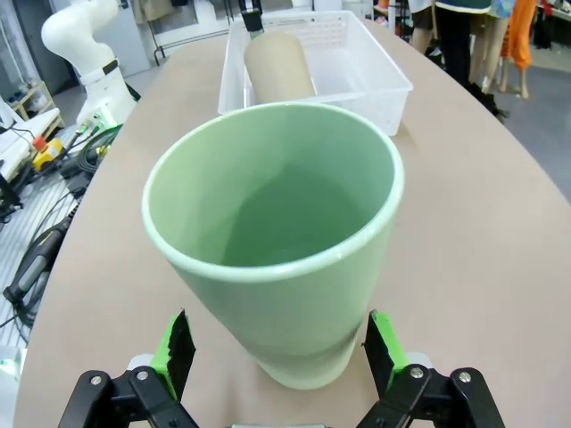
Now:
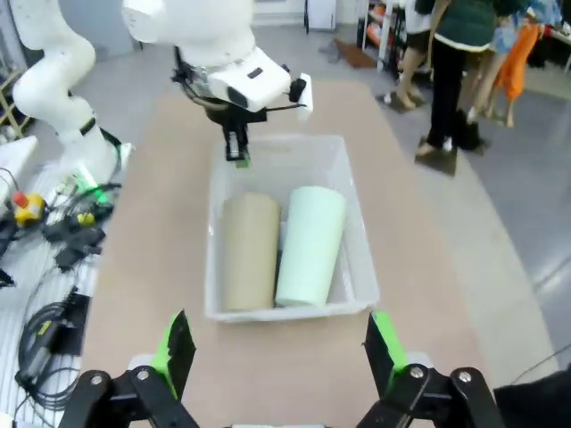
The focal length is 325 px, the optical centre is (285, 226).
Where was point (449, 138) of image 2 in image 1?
hidden
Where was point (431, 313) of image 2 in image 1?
[476, 136]
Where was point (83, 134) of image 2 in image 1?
[105, 73]
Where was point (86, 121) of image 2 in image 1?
[109, 62]
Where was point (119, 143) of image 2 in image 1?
[140, 97]
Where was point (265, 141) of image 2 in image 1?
[279, 17]
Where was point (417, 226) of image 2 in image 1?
[440, 85]
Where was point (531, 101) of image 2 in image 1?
[542, 77]
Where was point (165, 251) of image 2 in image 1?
[182, 120]
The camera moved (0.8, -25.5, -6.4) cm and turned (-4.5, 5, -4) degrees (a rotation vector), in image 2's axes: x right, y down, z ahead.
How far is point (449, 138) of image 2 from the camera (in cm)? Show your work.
In image 1: hidden, so can't triangulate
Depth ≈ 190.3 cm
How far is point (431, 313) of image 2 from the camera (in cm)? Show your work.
In image 1: (476, 136)
Lens distortion: too large to triangulate
Depth ≈ 43.2 cm
